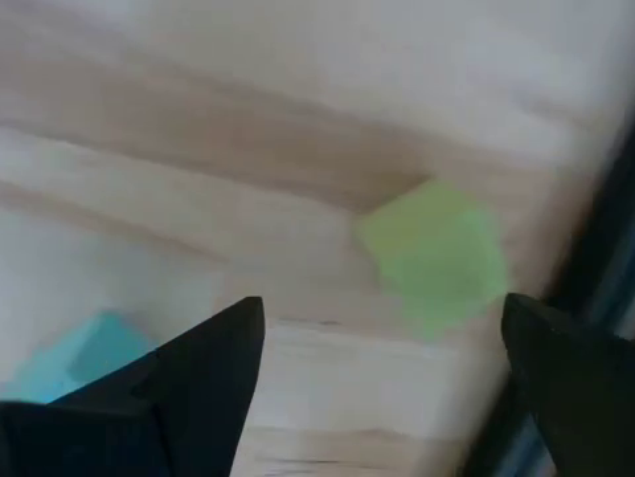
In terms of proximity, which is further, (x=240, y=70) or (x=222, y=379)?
(x=240, y=70)

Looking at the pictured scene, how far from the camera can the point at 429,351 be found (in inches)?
6.32

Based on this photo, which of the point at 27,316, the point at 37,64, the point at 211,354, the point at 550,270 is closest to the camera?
the point at 211,354

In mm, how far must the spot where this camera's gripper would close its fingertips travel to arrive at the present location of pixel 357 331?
46

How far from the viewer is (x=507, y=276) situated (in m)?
0.154

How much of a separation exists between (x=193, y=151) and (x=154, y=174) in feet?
0.041

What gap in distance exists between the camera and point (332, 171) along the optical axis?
12.9cm

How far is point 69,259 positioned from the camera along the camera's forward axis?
0.127 m

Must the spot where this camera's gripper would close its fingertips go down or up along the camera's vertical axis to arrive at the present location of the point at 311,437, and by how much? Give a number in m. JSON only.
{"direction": "down", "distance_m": 0.058}

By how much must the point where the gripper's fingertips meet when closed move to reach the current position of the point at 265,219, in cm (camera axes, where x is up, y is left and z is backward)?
(2.5, 3.3, -2.3)

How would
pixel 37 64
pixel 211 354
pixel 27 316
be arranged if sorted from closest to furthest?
pixel 211 354
pixel 37 64
pixel 27 316

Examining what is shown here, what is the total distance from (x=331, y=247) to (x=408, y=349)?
0.171 feet

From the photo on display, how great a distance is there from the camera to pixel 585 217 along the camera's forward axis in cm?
14.9

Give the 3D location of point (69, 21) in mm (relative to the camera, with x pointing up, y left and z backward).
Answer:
(52, 59, -106)

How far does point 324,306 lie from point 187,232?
0.166ft

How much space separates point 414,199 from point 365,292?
36mm

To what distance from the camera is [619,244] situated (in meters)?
0.141

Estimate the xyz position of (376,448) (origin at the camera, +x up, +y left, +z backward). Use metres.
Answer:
(-0.086, -0.024, -0.175)

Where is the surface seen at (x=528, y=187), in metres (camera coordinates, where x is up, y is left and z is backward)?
(0.017, -0.072, -0.142)

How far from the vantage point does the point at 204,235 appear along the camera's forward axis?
130mm

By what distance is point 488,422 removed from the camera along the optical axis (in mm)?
176

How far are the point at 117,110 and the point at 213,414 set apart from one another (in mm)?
81

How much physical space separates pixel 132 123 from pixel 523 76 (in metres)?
0.113

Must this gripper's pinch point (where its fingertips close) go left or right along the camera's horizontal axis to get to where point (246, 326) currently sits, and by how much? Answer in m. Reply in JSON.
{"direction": "left", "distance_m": 0.032}

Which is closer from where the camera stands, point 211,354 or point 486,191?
point 211,354

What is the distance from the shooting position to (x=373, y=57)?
0.119 meters

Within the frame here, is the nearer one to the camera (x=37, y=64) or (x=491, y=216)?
(x=37, y=64)
